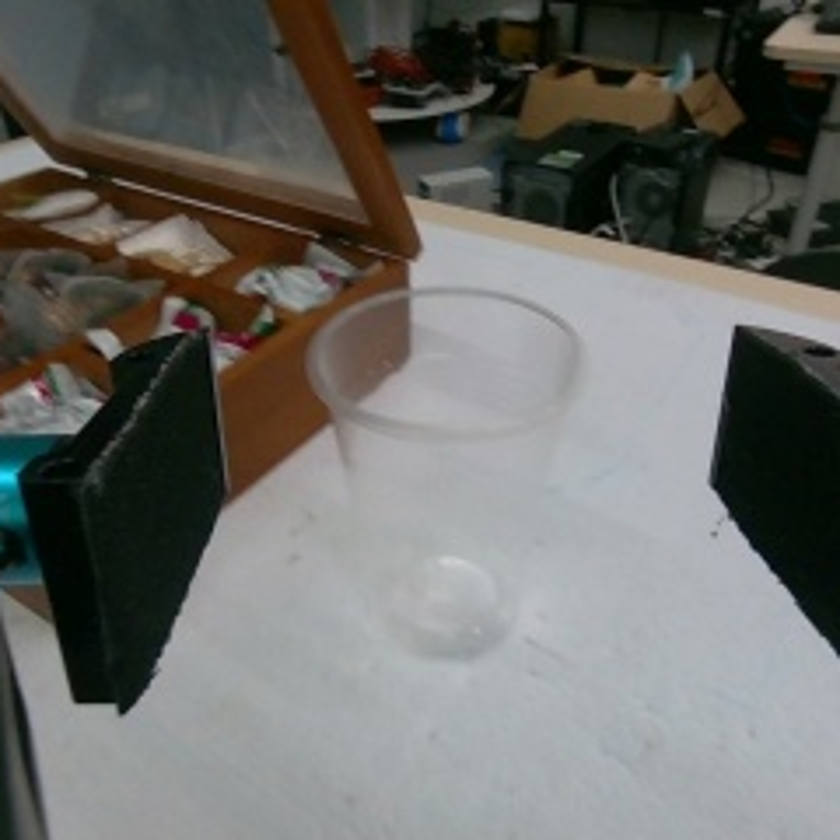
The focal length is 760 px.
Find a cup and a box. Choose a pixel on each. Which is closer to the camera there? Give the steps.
Cup: at (442, 365), depth ≈ 22.8 cm
Box: at (582, 89), depth ≈ 245.0 cm
Depths: 22.8 < 245.0
Answer: cup
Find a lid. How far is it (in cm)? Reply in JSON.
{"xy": [190, 96], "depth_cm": 32.6}
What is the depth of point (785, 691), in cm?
21.8
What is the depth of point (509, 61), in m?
3.180
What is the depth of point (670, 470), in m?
0.297
